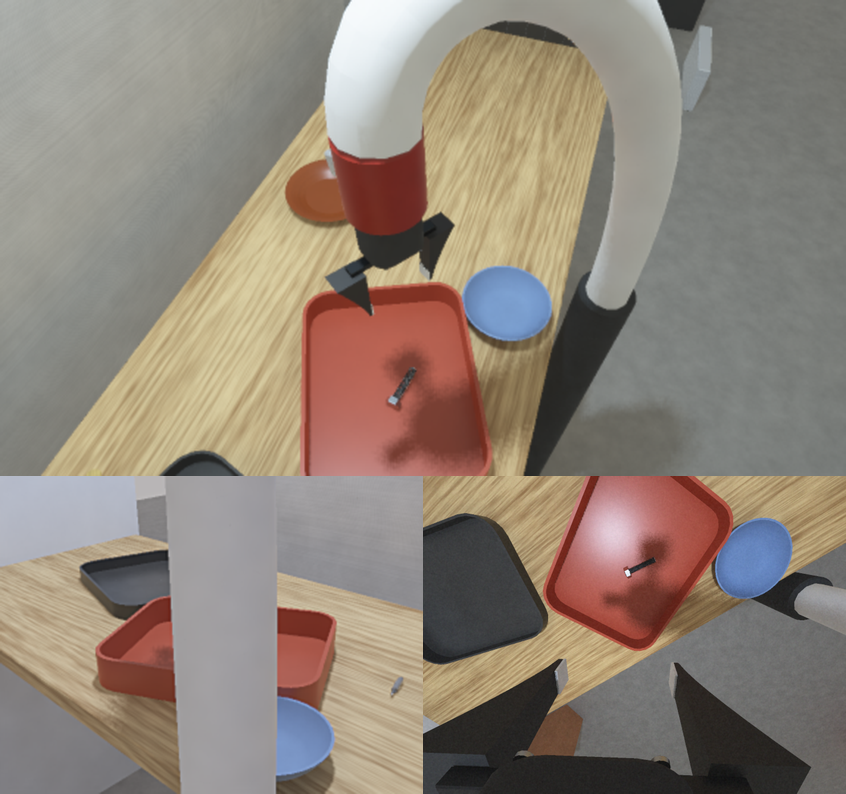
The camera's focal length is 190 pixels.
- The tray at (x=629, y=538) to the spot at (x=819, y=724), how far?
- ~92.6 inches
- Give me the range from the camera to the tray at (x=629, y=538).
- ~13.8 inches
- Can you tell how far the bowl at (x=754, y=558) is from the camera?
- ~14.6 inches
- How far from the camera would you say the spot at (x=432, y=704) is?
- ~20.0 inches
- Distance from the bolt at (x=638, y=567) to the bowl at (x=754, y=558)?
- ~8.7 inches
- I'm trying to figure out how much farther back the spot at (x=705, y=653) is than the spot at (x=492, y=607). Any idea?
- ~38.3 inches
